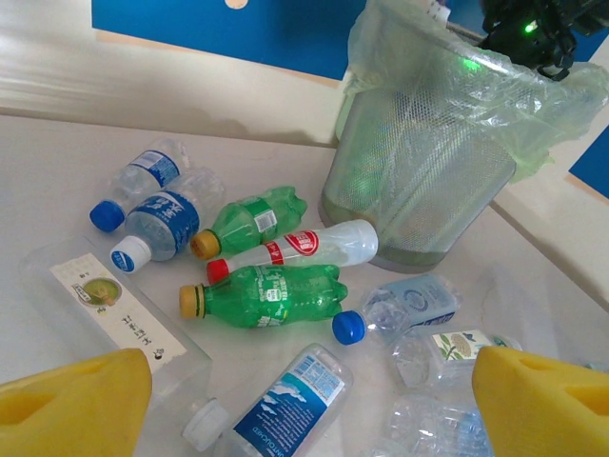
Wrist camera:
If the arm reached for the image centre instead of the light-blue-labelled bottle at [164, 223], which way would it be off from the light-blue-labelled bottle at [164, 223], left or right?
A. left
B. right
B
Which side of centre, left or right, is the only one the light-blue-labelled bottle at [164, 223] is present in?
A. right
B. left
B
From the camera's view, which side of the gripper is the red cap at [219, 271] on, right or left?
A. left
B. right
A
